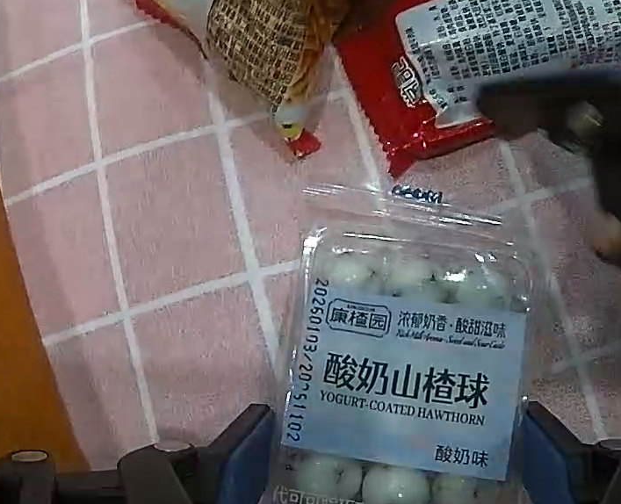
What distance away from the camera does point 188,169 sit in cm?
19.7

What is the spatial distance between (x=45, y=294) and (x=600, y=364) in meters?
0.17

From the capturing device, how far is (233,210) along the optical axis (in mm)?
192

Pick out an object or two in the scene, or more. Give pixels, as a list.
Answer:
- clear plastic hawthorn-ball box (406,378)

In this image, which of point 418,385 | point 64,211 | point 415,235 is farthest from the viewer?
point 64,211

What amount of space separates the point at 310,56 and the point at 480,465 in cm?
11.7

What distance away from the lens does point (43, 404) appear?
163 millimetres

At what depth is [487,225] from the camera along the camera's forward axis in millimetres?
183

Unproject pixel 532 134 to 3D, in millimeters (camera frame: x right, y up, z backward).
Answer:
(66, 36, -187)

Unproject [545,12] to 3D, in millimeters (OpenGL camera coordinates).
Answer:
(66, 70, -171)

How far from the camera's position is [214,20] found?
0.18 meters

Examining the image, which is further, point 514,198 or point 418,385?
point 514,198

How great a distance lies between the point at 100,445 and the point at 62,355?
30 mm

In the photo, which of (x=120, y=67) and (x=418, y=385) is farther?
(x=120, y=67)

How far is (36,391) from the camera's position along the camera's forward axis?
0.532 feet

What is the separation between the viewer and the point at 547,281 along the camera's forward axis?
177 millimetres

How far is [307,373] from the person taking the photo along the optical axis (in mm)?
144

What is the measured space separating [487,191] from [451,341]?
0.06m
